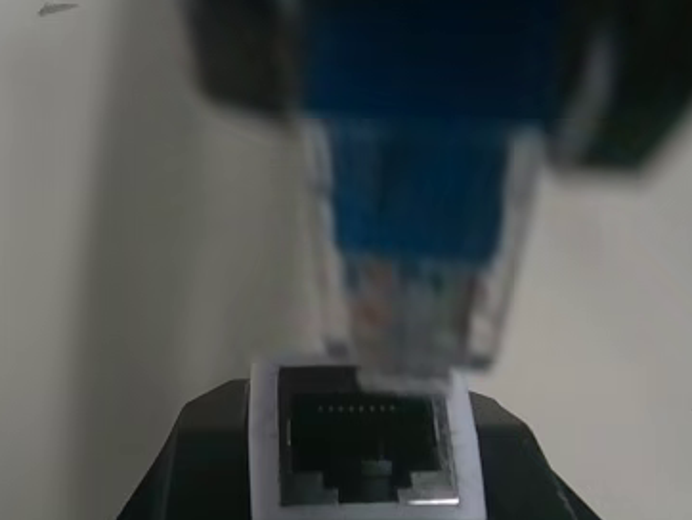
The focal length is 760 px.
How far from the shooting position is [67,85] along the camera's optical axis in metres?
0.130

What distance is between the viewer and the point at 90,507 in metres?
0.093

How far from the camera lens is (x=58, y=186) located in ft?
0.389

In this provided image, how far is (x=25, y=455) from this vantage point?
0.095 meters

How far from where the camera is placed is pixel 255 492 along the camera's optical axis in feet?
0.216

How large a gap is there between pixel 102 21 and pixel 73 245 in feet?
0.158

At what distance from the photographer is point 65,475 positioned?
0.310 ft

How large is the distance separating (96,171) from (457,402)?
7.7 centimetres

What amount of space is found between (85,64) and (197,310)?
0.053m

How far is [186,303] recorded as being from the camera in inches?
4.35

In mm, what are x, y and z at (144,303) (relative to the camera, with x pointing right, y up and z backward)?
(-30, -6, -110)

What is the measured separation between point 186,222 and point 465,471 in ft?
0.218

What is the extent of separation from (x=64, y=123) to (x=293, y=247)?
0.148 feet

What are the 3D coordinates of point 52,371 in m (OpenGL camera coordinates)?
(-0.041, -0.016, -0.102)

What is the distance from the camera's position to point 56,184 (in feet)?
0.390

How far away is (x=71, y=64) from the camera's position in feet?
0.434

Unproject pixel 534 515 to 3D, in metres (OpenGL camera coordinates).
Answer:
(0.017, -0.023, -0.068)

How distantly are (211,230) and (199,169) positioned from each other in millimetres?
12
